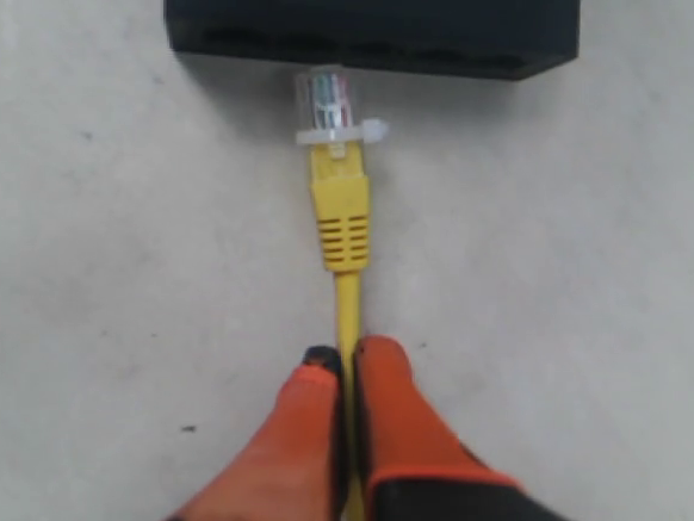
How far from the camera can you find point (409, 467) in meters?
0.075

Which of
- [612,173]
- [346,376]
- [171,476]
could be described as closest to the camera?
[346,376]

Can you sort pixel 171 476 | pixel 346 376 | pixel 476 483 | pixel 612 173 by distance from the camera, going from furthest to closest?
pixel 612 173
pixel 171 476
pixel 346 376
pixel 476 483

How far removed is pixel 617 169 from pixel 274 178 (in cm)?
8.8

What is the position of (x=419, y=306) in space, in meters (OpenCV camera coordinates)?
(0.017, 0.011, 0.141)

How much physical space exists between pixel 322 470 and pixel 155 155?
0.078 metres

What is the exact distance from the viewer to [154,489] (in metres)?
0.129

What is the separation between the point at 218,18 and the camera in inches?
4.03

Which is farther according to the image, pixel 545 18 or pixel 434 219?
pixel 434 219

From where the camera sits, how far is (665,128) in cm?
15.4

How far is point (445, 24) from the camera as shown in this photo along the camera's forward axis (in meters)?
0.111

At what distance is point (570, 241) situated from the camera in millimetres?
149

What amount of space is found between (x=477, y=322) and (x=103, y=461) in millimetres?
89

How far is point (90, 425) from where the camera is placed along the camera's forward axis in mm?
125

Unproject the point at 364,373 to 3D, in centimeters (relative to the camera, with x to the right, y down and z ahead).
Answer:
(0.3, 1.9, 10.2)

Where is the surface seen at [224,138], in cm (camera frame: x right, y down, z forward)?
(-2.7, -2.7, 12.7)

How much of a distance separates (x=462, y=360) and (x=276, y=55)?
0.272ft

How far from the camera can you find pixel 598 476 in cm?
15.6

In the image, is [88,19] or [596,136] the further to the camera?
[596,136]

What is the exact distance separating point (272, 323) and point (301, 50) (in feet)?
0.194

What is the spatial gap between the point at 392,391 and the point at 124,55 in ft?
0.286

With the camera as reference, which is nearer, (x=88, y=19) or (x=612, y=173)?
(x=88, y=19)

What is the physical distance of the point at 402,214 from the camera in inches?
5.43
